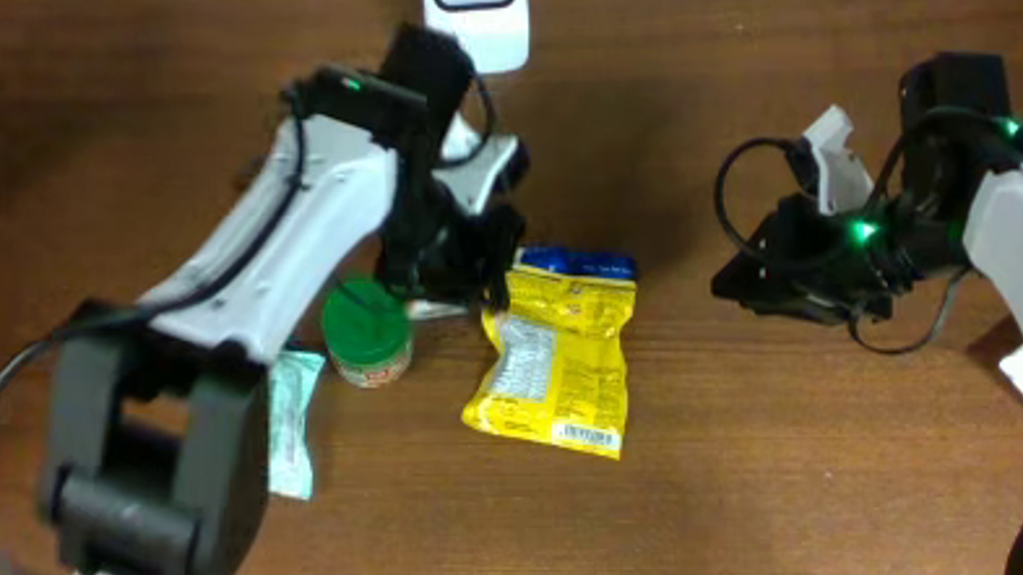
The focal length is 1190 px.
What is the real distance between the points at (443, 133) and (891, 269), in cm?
29.1
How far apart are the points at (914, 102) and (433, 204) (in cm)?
30.5
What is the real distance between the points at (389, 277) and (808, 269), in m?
0.280
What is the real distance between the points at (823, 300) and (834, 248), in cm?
3.5
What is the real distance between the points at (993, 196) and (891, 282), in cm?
14.7
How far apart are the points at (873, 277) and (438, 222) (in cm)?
27.6
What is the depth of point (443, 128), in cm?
75.3
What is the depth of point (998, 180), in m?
0.602
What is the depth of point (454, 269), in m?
0.795
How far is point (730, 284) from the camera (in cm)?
84.0
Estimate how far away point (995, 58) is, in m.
0.711
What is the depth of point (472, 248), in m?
0.796
